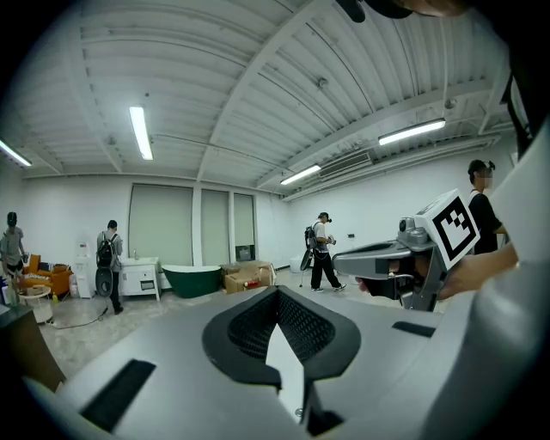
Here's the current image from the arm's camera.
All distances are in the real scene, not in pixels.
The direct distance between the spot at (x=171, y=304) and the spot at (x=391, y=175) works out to 5.53 meters.
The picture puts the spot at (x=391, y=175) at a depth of 2.46 meters.
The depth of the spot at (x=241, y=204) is 3.93 meters.
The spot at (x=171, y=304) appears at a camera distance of 1.80 meters.
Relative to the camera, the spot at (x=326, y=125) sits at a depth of 1.76 meters.
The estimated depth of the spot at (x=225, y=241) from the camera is 3.51 meters.
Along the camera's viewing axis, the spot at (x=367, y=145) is 2.08 meters out.
